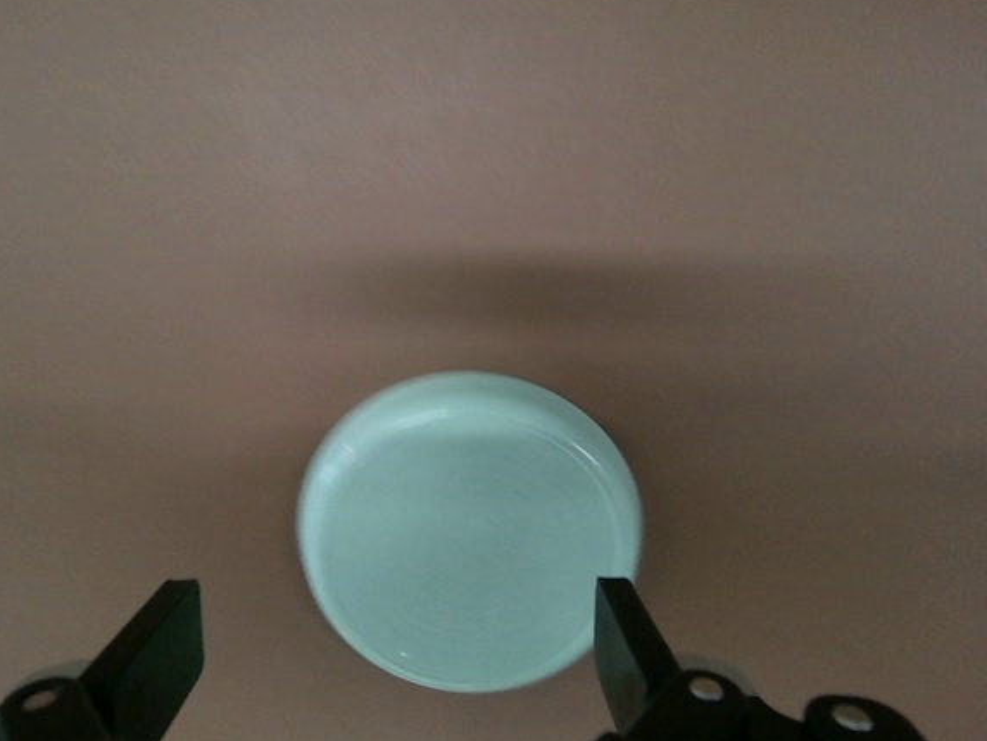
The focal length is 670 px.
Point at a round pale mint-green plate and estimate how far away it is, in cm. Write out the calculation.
Location: (466, 506)
Endpoints: (380, 665), (550, 392)
Size in the image = √((550 - 380)² + (665 - 392)²) = 322 px
Actual size ≈ 17.9 cm
Depth = focal length · actual size / size in the image = 670 · 17.9 / 322 = 37.2 cm
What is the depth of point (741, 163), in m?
0.313
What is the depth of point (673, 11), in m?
0.297
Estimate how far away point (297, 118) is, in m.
0.312
